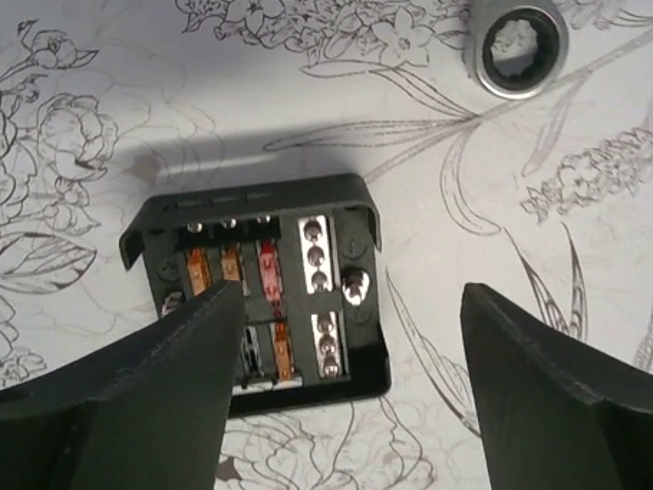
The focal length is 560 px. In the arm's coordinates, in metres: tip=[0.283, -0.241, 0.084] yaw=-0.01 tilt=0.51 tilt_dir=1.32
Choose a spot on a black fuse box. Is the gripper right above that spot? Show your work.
Black fuse box: pixel (299, 240)
Going straight down, the gripper lands at: (318, 221)
Gap right in the picture ≈ -0.007 m
Gap up in the picture ≈ -0.007 m
Picture right, in the arm's axes = (cos(yaw), sin(yaw)) = (cos(-0.01), sin(-0.01)) = (1.000, -0.010)
Picture up, in the arm's axes = (-sin(yaw), cos(yaw)) = (0.010, 1.000)
Move = gap right · picture right + gap up · picture up = -0.007 · (1.000, -0.010) + (-0.007) · (0.010, 1.000) = (-0.007, -0.007) m
New position = tip + move = (0.283, -0.241) + (-0.007, -0.007) = (0.276, -0.248) m
Length of the move = √((-0.007)² + (-0.007)²) = 0.010 m
Lined up (within 0.02 m)? 0.010 < 0.02, so yes
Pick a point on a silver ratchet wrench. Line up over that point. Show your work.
Silver ratchet wrench: pixel (518, 32)
Going straight down, the gripper lands at: (318, 221)
Gap right in the picture ≈ 0.077 m
Gap up in the picture ≈ 0.061 m
Picture right, in the arm's axes = (cos(yaw), sin(yaw)) = (cos(-0.01), sin(-0.01)) = (1.000, -0.010)
Picture up, in the arm's axes = (-sin(yaw), cos(yaw)) = (0.010, 1.000)
Move = gap right · picture right + gap up · picture up = 0.077 · (1.000, -0.010) + 0.061 · (0.010, 1.000) = (0.078, 0.060) m
New position = tip + move = (0.283, -0.241) + (0.078, 0.060) = (0.361, -0.181) m
Length of the move = √(0.078² + 0.060²) = 0.098 m
Lined up to begin with (within 0.02 m)? 0.098 ≥ 0.02, so no
